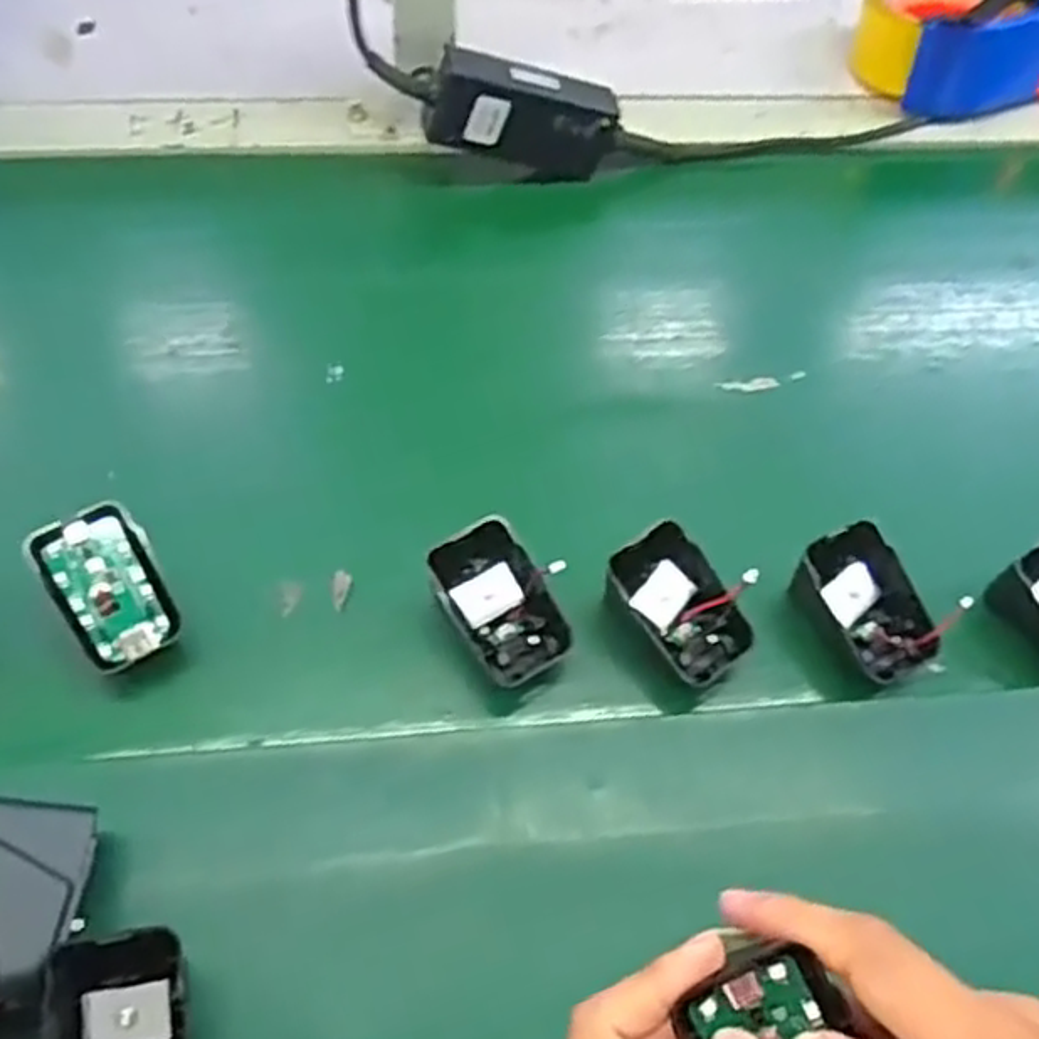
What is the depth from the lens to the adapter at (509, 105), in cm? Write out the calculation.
Edges: (432, 92), (615, 146)
Real span across the line of sight ~ 11.6 cm
Span in the image = sqrt((615 - 432)**2 + (146 - 92)**2) = 191 px
Focal length ~ 1030 px
Distance from the camera = focal length * real span / span in the image = 1030 * 11.6 / 191 = 62.6 cm
